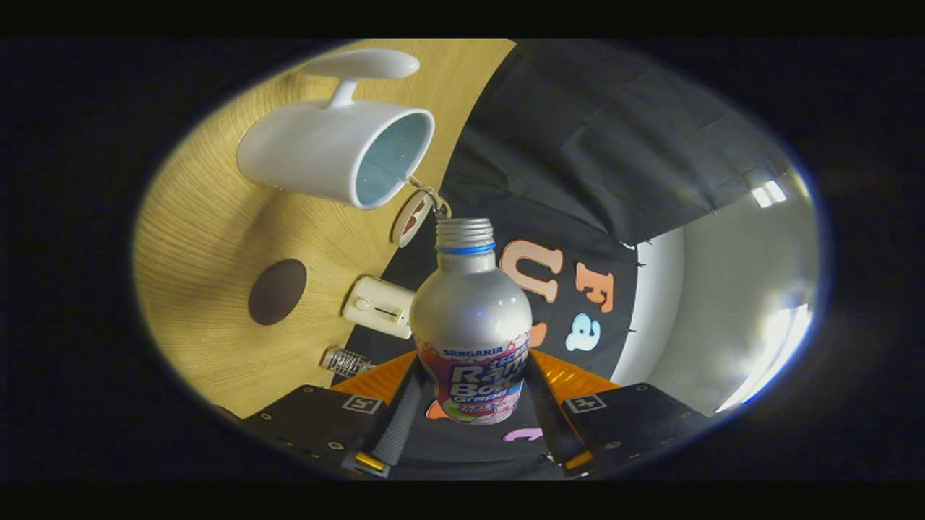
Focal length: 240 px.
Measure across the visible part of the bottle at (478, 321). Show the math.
Real size ≈ 6.0 cm
Edges: (410, 321), (531, 321)
Size in the image = 531 - 410 = 121 px
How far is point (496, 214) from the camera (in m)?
1.05
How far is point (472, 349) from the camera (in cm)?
10.0
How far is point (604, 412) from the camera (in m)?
0.06
